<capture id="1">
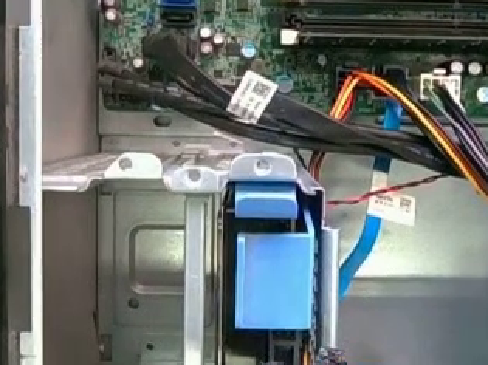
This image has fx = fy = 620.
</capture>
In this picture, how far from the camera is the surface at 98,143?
30.8 centimetres
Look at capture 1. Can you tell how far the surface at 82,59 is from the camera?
27.4 centimetres
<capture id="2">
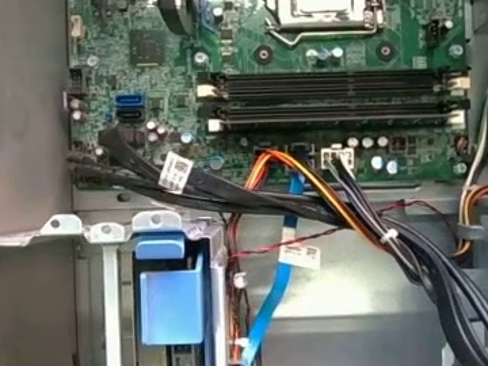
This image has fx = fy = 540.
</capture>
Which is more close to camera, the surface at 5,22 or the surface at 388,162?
The surface at 5,22
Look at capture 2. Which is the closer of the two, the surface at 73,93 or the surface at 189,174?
The surface at 189,174
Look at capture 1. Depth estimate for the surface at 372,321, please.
32.9 centimetres
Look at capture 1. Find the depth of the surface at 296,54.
29.5 centimetres
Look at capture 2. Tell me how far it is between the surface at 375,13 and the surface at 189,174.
15.9 centimetres
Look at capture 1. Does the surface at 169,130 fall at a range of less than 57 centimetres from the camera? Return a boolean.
True
